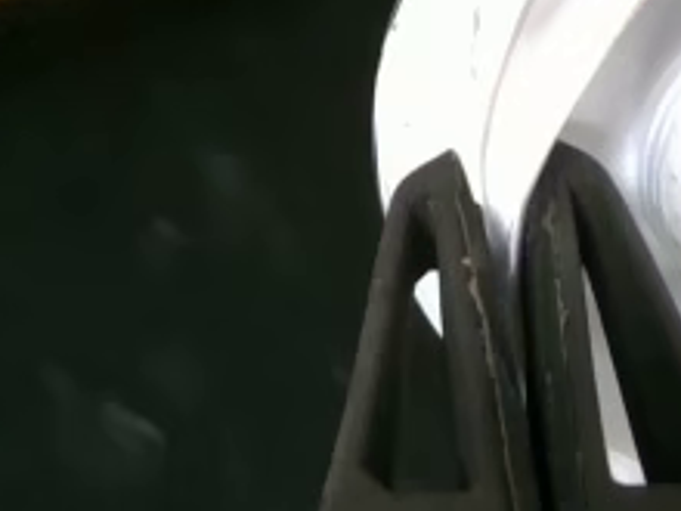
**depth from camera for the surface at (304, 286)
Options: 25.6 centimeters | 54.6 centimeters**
25.6 centimeters

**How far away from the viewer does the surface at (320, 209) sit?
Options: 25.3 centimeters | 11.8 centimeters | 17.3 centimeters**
25.3 centimeters

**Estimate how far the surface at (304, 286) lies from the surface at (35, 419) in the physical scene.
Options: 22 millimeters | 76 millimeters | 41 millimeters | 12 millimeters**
76 millimeters

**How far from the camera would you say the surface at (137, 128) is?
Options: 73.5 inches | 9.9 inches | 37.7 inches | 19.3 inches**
9.9 inches

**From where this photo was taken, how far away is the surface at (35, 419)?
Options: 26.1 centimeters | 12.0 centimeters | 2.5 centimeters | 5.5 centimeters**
26.1 centimeters

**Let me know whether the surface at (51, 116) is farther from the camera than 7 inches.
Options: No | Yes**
Yes

